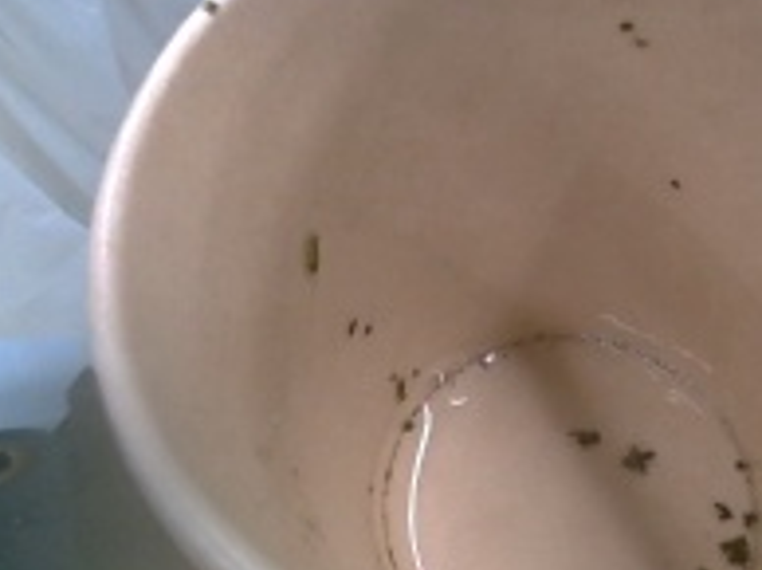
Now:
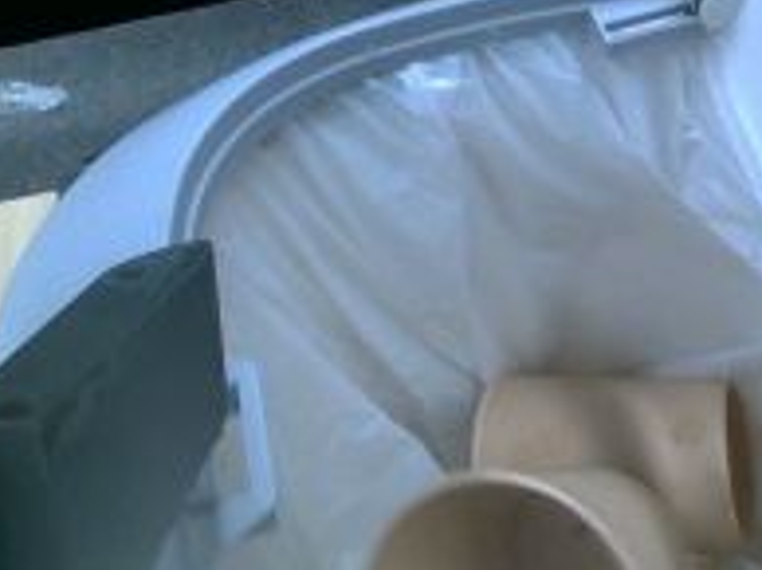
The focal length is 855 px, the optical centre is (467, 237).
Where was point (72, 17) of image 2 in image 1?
out of view
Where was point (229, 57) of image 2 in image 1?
out of view
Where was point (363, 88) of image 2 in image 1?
out of view
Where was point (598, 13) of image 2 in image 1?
out of view
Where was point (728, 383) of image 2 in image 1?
hidden
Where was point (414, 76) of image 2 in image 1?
out of view
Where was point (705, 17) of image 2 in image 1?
out of view
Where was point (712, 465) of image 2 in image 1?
hidden
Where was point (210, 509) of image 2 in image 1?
out of view
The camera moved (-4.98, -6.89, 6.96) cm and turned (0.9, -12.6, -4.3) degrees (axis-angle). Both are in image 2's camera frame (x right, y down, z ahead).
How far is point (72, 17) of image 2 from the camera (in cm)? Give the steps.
Same point in image 1: out of view, so can't triangulate
Depth ≈ 144.4 cm
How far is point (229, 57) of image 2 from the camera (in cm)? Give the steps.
Same point in image 1: out of view, so can't triangulate
Depth ≈ 158.4 cm
